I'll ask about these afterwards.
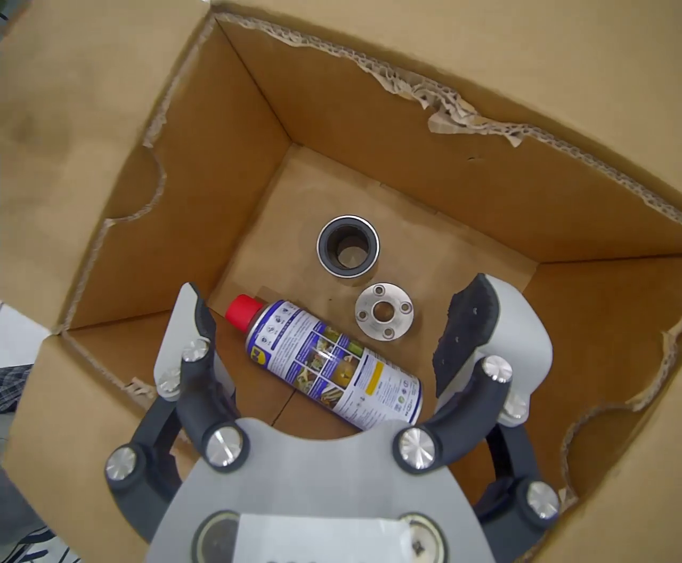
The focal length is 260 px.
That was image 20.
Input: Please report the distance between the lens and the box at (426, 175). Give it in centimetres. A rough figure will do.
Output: 20 cm
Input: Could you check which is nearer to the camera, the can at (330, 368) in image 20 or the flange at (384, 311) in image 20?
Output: The can
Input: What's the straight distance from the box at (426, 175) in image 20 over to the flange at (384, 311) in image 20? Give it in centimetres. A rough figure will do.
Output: 13 cm
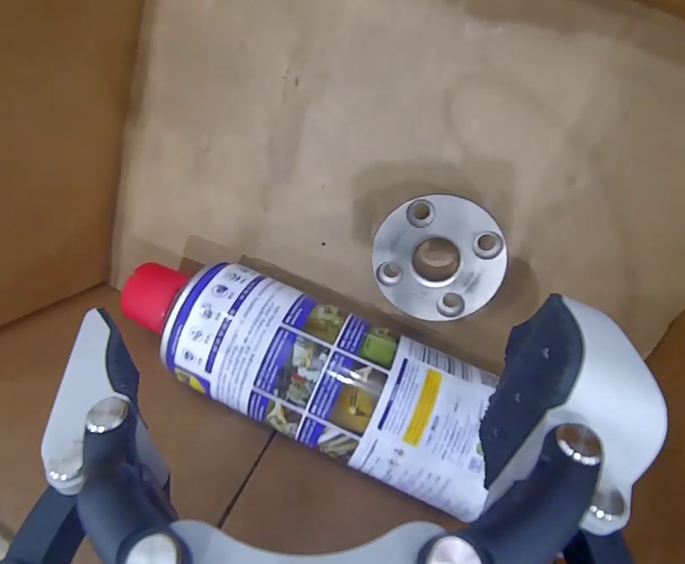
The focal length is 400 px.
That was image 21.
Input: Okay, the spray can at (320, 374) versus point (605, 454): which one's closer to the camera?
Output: Point (605, 454)
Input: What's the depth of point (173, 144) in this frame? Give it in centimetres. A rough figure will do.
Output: 21 cm
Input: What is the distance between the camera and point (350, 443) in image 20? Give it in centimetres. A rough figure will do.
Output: 6 cm
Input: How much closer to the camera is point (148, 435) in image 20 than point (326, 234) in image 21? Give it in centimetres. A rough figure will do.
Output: 13 cm
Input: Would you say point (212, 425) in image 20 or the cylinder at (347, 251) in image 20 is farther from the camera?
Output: The cylinder at (347, 251) in image 20
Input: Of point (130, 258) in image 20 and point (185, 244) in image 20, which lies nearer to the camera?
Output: Point (130, 258) in image 20
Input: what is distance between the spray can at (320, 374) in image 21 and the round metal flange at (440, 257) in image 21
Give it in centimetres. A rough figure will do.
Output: 7 cm
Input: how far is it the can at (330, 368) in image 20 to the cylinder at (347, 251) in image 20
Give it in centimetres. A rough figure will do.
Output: 12 cm
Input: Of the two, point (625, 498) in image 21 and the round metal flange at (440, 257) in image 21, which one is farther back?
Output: The round metal flange at (440, 257) in image 21
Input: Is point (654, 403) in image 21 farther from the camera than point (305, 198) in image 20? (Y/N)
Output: N
